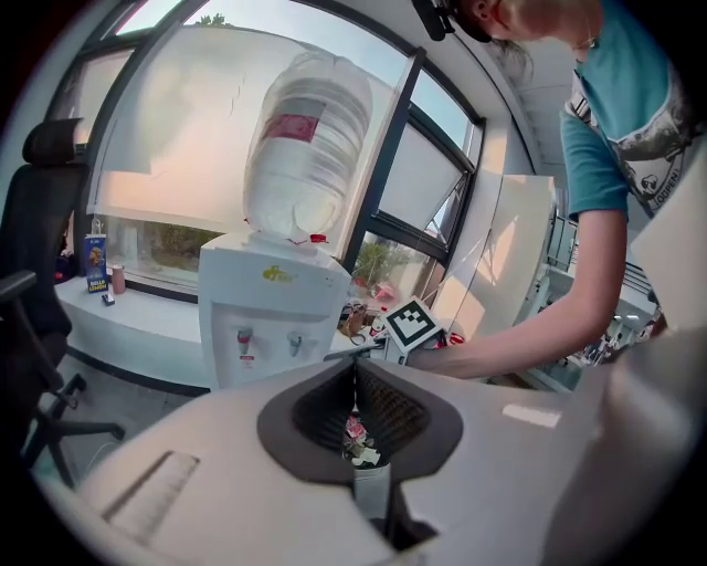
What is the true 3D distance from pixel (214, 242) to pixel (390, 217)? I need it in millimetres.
Looks like 905 mm.
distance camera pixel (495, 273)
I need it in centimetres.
99.0 cm from the camera.
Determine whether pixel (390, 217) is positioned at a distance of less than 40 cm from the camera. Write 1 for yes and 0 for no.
0
